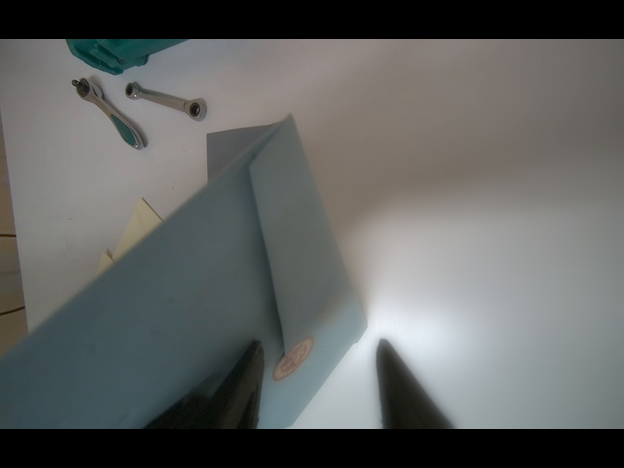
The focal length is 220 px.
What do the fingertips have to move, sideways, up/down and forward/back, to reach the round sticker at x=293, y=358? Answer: left by 1.5 centimeters; down by 3.4 centimeters; forward by 2.2 centimeters
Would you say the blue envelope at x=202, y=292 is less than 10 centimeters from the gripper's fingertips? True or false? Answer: true
